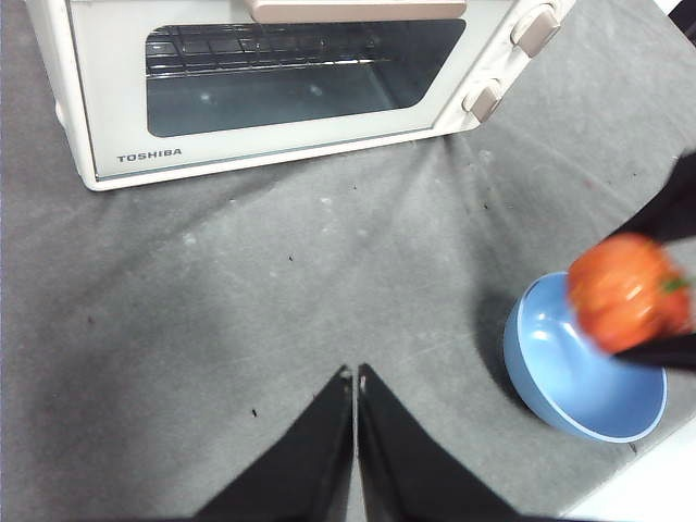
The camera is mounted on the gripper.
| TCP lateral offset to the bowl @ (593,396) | Right: 20.1 centimeters |
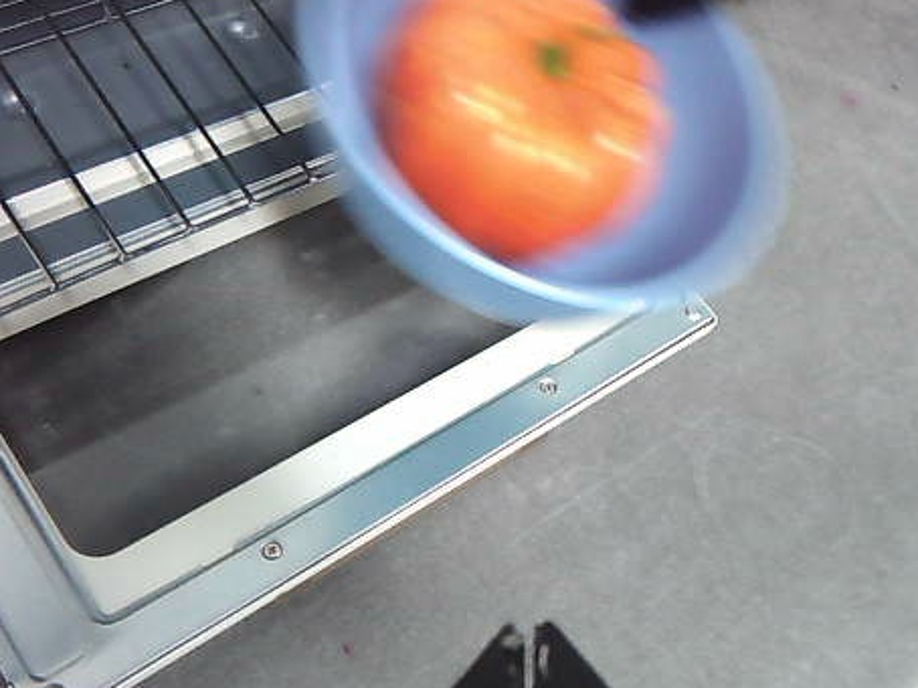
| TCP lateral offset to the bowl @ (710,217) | Right: 5.4 centimeters |
